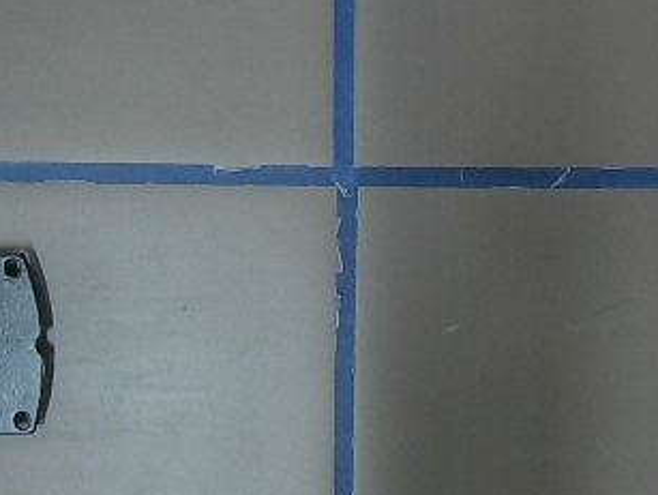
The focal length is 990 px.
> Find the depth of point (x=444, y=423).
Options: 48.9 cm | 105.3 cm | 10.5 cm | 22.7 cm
48.9 cm
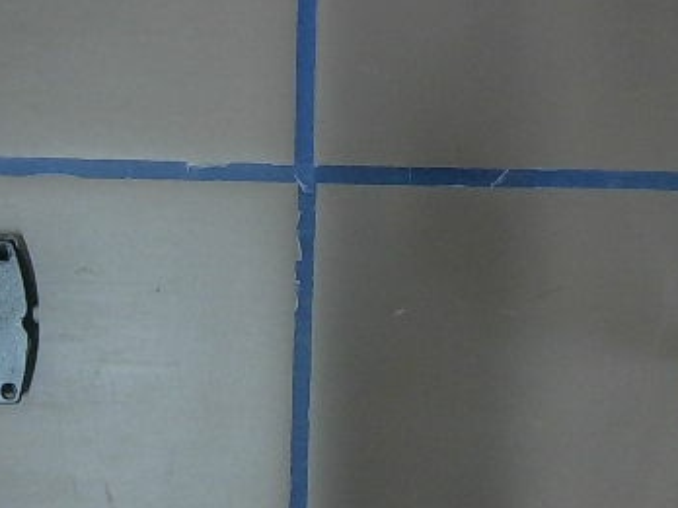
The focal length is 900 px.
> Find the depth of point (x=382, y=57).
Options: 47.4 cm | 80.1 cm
47.4 cm
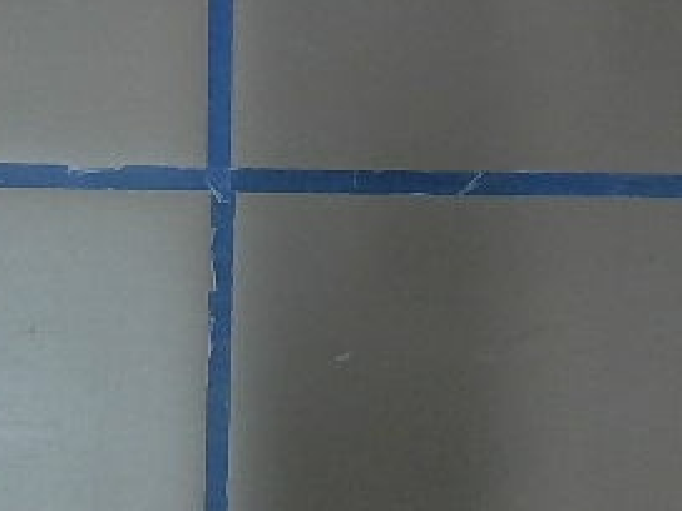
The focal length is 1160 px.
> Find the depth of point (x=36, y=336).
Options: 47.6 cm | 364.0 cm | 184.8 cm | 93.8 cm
47.6 cm
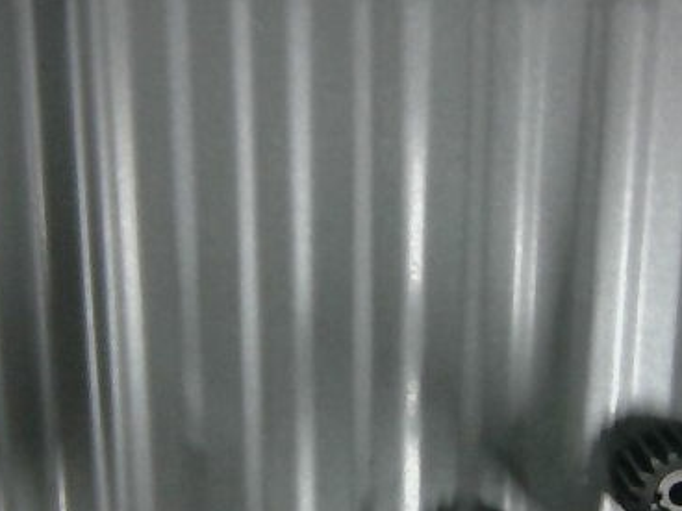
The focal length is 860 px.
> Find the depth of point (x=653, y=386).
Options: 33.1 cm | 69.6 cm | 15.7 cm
15.7 cm
